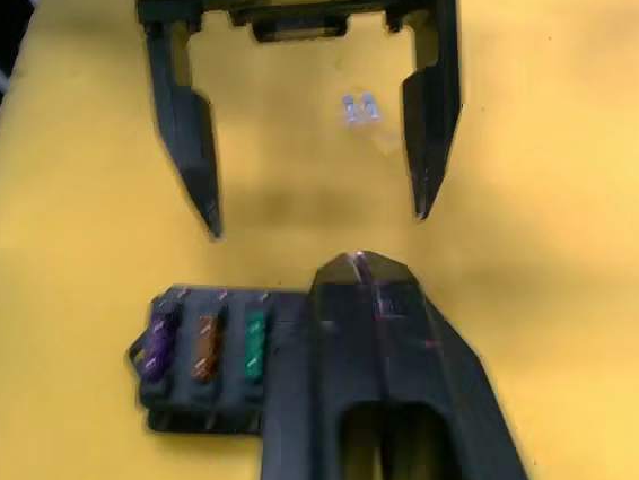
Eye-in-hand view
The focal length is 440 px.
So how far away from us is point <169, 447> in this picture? About 153 mm
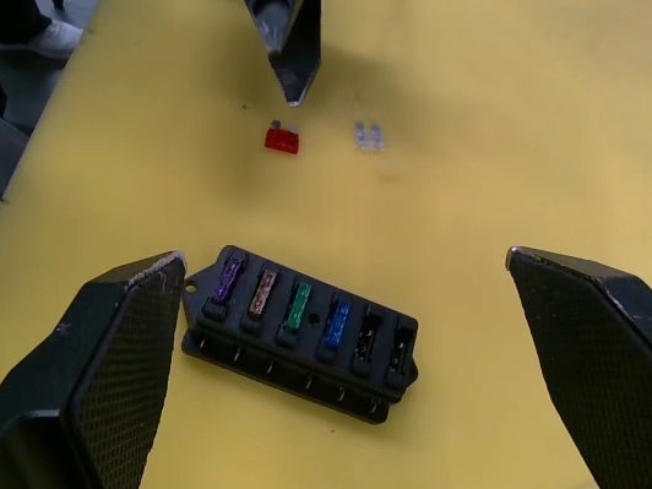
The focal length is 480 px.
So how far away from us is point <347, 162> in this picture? About 264 mm
